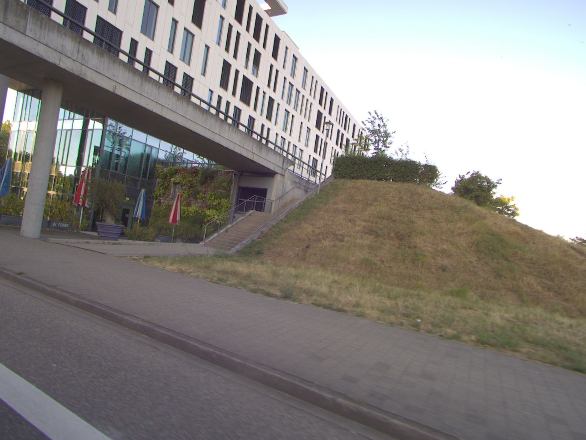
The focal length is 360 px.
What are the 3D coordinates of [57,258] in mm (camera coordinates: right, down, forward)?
(-5743, 902, 8512)

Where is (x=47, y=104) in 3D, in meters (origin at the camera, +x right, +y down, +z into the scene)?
(-8.80, -3.96, 12.60)

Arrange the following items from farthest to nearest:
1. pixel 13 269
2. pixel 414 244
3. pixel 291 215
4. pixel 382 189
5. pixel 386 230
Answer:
pixel 382 189
pixel 291 215
pixel 386 230
pixel 414 244
pixel 13 269

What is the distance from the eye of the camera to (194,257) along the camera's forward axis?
42.4 feet

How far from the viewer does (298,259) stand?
14.9 meters

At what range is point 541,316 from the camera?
1003cm

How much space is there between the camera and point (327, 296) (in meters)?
8.18

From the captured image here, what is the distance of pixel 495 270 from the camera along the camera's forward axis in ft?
45.6

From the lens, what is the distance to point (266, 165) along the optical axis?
22.9 metres

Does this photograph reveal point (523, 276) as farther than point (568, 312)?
Yes

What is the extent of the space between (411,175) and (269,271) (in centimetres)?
1497

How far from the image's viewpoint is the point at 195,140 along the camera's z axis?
60.8 ft

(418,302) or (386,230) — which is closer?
(418,302)

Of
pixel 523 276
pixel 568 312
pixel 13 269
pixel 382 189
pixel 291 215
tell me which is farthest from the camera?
pixel 382 189

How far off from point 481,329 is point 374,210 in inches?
503

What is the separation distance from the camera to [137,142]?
89.5 ft

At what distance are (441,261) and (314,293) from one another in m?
8.15

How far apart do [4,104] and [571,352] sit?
2628cm

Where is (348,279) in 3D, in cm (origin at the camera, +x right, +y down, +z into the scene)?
(185, 193, 1227)

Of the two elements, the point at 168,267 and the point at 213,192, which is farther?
the point at 213,192

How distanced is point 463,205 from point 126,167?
2650 centimetres

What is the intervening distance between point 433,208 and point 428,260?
5528mm

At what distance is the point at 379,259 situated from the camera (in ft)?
48.4
